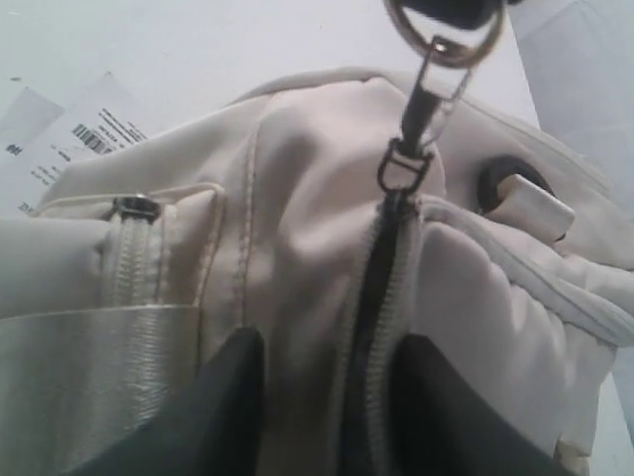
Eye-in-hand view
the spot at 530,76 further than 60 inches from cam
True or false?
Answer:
false
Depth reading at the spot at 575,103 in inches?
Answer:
28.0
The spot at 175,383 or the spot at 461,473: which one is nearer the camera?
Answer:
spot at 461,473
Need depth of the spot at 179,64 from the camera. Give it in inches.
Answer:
14.0
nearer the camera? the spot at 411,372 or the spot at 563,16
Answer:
spot at 411,372
